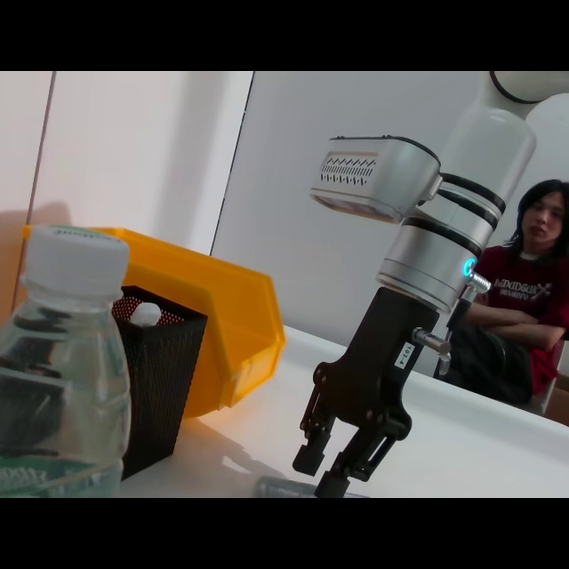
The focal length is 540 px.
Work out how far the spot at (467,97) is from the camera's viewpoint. 75.9 cm from the camera.
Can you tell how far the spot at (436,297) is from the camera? Close to 34.7 cm.
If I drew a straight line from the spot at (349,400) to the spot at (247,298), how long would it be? Roughly 21.0 cm.
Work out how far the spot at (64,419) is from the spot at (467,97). Roughly 73.3 cm.
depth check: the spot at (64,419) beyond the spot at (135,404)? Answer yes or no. no
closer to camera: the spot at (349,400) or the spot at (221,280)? That would be the spot at (349,400).
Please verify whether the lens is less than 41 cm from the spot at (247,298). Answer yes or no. no
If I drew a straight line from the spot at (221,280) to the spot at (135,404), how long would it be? They're about 23.0 cm apart.
